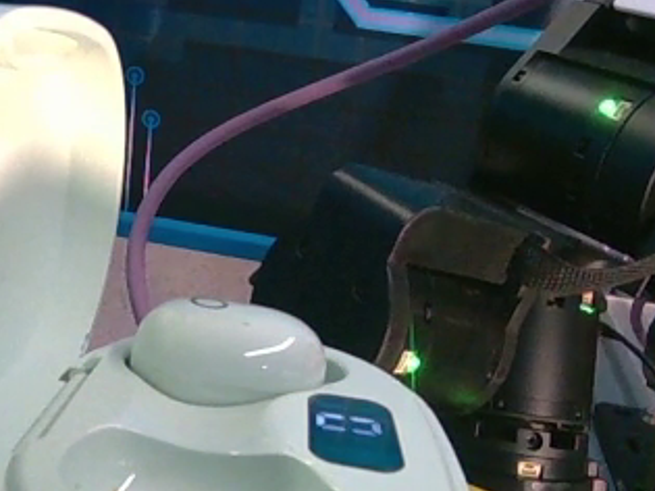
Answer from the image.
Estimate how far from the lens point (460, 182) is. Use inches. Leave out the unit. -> 29
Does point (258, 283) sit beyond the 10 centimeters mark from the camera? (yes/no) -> Yes.
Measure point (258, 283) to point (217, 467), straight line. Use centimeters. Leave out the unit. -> 17
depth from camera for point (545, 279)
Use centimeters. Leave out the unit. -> 24
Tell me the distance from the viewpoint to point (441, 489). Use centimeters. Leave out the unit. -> 7
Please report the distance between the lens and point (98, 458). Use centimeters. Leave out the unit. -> 7
